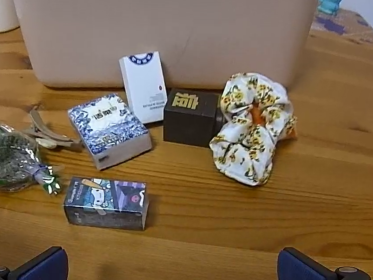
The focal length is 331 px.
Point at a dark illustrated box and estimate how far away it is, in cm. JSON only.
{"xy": [105, 204], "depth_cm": 20.0}
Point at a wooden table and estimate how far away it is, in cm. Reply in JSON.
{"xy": [356, 172], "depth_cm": 25.6}
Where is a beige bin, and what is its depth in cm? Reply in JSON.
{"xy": [164, 28], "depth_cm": 26.2}
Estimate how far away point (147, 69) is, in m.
0.270
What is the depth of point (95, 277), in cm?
18.9
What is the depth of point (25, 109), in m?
0.304
